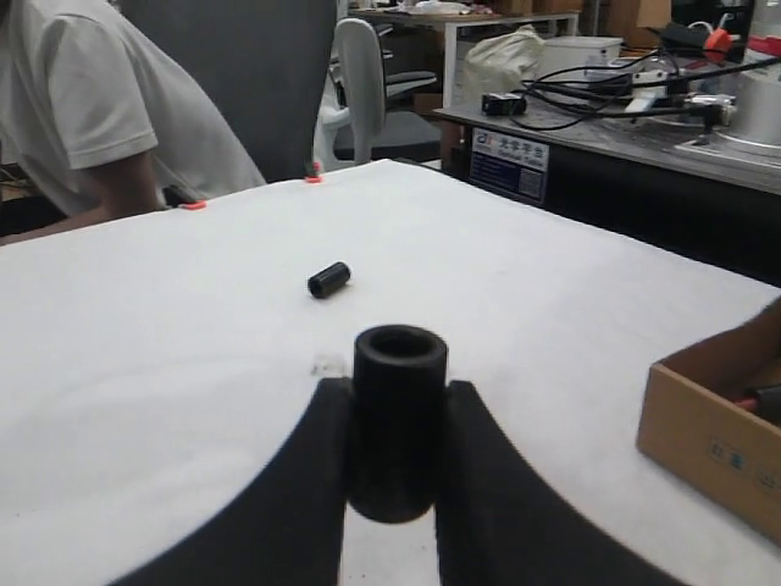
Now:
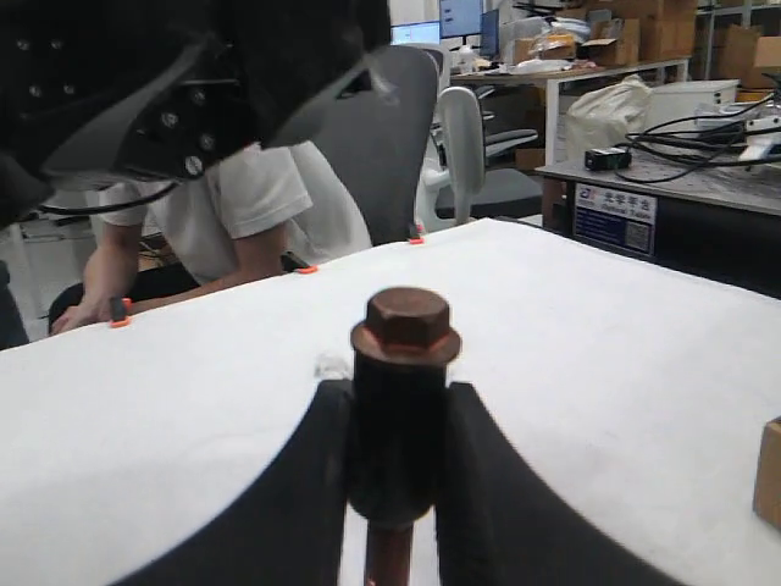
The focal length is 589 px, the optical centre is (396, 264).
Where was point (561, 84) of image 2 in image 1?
[459, 29]
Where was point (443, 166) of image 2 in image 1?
[341, 105]
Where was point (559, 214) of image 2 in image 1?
[457, 158]
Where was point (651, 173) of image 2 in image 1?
[544, 121]
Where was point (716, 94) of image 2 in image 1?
[602, 51]
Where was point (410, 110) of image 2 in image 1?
[307, 40]
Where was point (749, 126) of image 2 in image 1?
[635, 79]
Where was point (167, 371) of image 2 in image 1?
[27, 316]
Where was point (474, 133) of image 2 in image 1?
[373, 70]
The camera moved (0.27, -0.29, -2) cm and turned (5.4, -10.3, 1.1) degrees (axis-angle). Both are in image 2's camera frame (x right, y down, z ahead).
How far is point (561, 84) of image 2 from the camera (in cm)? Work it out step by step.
Same point in image 1: (459, 29)
Lens distortion: small
With the camera's turn undone = (459, 29) rotated by (-5.4, 10.3, -1.1) degrees = (561, 82)
Shift in y = 82 − 84 = -2 px, too small to triangulate
Estimated depth ≈ 333.2 cm
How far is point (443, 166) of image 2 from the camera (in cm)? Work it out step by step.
Same point in image 1: (341, 105)
Lens distortion: small
With the camera's turn undone = (341, 105) rotated by (-5.4, 10.3, -1.1) degrees = (445, 164)
Shift in x = 445 − 443 = 2 px, too small to triangulate
Estimated depth ≈ 199.4 cm
